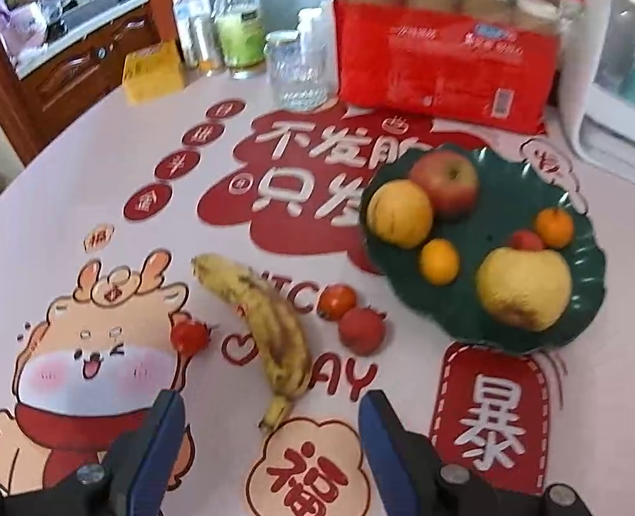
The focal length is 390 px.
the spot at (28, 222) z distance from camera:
39.7 cm
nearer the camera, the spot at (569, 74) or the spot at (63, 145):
the spot at (569, 74)
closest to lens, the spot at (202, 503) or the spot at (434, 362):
the spot at (202, 503)
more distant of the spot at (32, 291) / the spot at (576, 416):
the spot at (32, 291)
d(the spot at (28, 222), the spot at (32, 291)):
13.2 cm
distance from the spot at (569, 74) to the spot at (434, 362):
45.3 cm
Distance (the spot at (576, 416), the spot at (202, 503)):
28.1 cm
